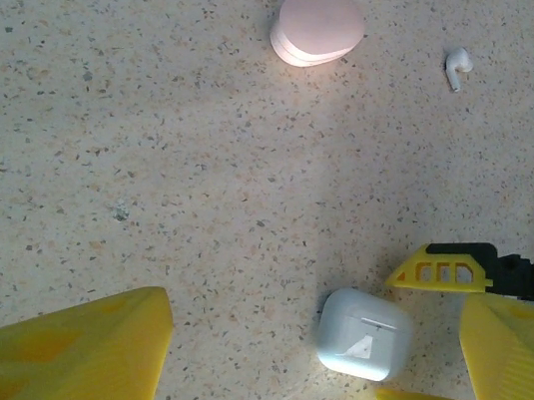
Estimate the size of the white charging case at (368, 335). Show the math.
True size ~ 5.6 cm
Edges: (319, 323), (409, 346)
Size in the image = sqrt((409 - 319)**2 + (346 - 323)**2) = 93 px
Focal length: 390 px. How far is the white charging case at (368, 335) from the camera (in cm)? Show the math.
Distance = focal length * true size / size in the image = 390 * 5.6 / 93 = 23.5 cm
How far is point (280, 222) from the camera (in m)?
0.226
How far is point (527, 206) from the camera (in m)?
0.314
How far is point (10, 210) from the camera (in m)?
0.174
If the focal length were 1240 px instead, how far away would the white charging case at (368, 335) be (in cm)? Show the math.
Distance = focal length * true size / size in the image = 1240 * 5.6 / 93 = 74.7 cm
